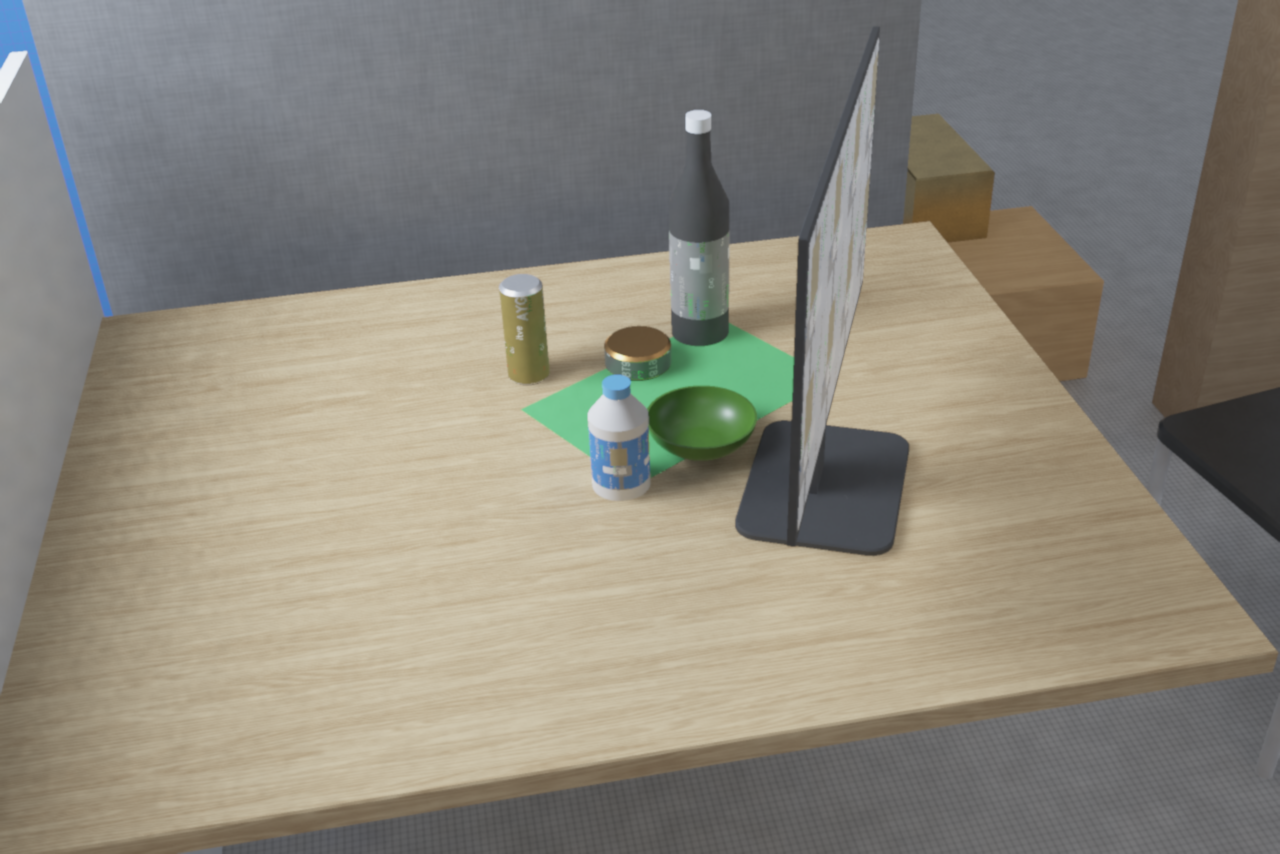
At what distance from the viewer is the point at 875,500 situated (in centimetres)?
150.8

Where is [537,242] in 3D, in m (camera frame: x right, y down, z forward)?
(-0.157, -0.283, 2.126)

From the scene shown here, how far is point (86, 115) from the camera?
6.213ft

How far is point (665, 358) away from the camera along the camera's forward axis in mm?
1734

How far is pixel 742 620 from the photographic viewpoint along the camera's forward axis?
1.373 m

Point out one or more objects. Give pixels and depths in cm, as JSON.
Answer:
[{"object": "bottle", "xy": [699, 243], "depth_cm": 171.4}]

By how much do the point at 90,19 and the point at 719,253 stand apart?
888 millimetres

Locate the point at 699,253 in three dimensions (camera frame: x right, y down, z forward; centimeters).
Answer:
(7.4, -21.6, 172.2)

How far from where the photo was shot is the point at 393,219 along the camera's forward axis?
2.062 metres

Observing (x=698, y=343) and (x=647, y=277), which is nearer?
(x=698, y=343)

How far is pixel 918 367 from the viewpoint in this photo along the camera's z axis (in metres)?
1.743

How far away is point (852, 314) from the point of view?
5.184 feet

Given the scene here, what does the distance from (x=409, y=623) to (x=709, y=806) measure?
1.055 m

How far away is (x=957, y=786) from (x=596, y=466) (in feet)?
3.658

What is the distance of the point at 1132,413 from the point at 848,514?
75.44 inches

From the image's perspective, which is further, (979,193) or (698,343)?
(979,193)

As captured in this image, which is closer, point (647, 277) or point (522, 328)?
point (522, 328)

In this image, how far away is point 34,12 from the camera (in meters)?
1.808
